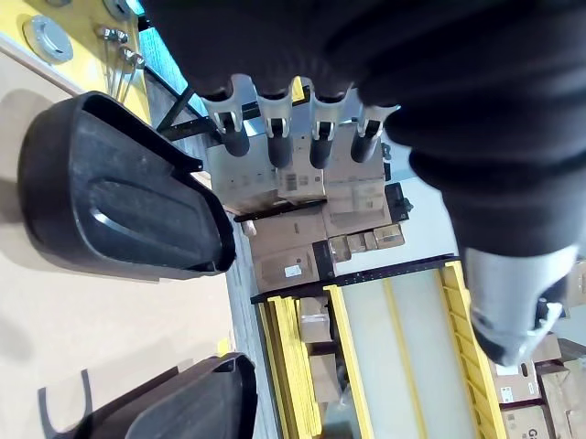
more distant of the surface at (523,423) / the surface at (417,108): The surface at (523,423)
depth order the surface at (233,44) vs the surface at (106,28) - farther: The surface at (106,28)
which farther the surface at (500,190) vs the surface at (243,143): The surface at (243,143)
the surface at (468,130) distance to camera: 77 mm
